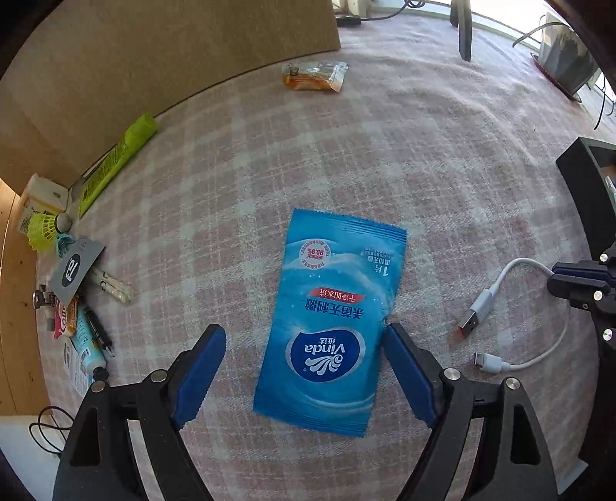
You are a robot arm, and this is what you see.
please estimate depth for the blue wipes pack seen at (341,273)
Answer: It's about 12.5 cm away.
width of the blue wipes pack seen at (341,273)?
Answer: Something like 5.8 cm.
